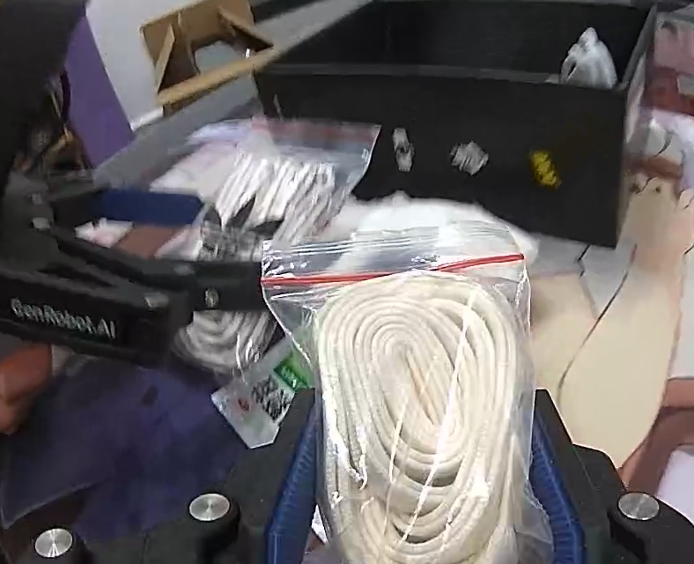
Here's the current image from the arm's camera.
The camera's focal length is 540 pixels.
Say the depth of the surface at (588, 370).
17.0 centimeters
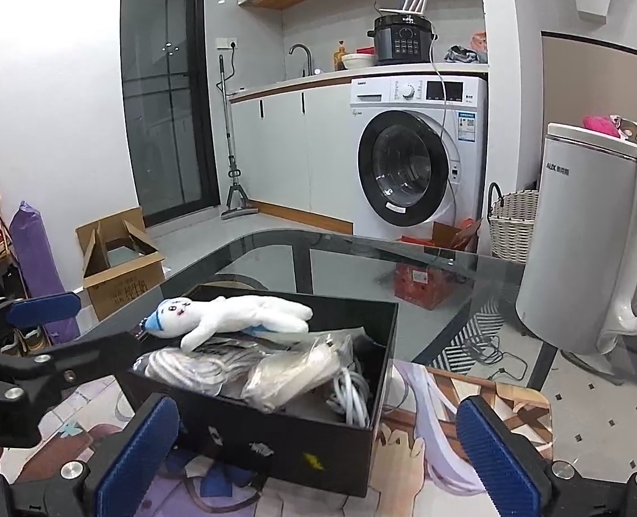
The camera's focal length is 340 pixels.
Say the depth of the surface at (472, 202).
121.2 centimeters
